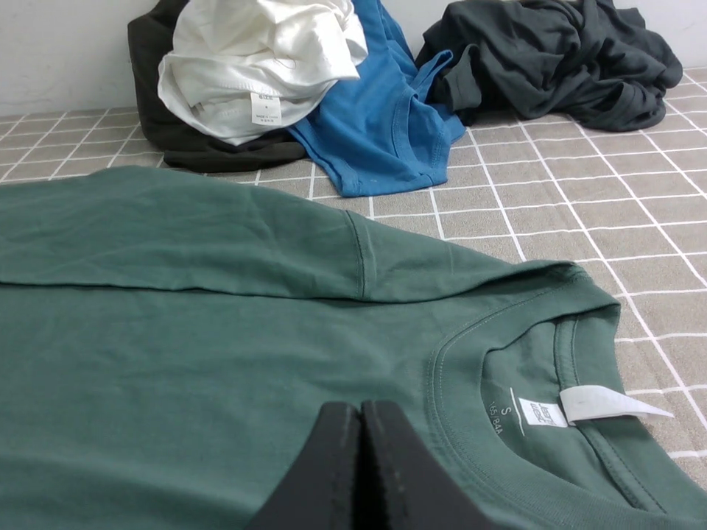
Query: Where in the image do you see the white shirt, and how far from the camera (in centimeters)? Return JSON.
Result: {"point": [258, 59], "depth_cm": 58.0}
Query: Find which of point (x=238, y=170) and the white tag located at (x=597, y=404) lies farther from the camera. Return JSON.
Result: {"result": "point (x=238, y=170)"}
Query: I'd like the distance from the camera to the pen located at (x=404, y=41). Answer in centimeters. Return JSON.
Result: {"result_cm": null}
